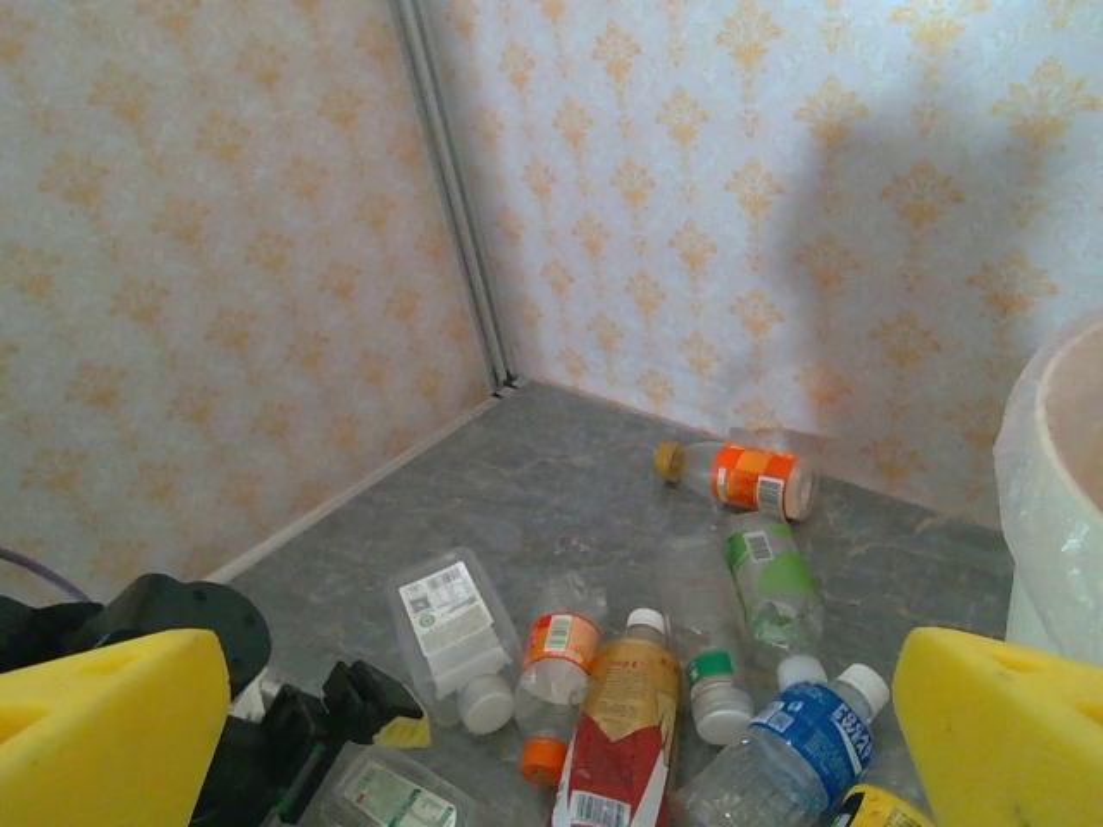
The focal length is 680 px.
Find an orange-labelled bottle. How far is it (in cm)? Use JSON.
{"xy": [754, 478], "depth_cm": 62.3}
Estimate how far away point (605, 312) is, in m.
0.826
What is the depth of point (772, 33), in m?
0.530
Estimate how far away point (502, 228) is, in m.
0.890
